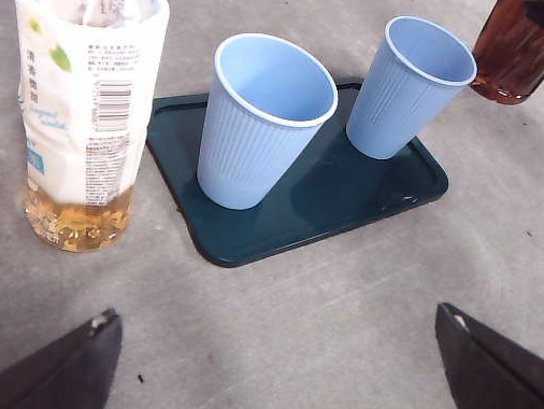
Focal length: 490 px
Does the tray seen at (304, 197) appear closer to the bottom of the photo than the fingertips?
no

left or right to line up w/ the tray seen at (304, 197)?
right

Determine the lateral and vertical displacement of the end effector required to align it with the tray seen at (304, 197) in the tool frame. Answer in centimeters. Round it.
2 cm right, then 7 cm down

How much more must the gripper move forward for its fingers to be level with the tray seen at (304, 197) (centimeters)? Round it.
approx. 28 cm

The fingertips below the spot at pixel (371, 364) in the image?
no

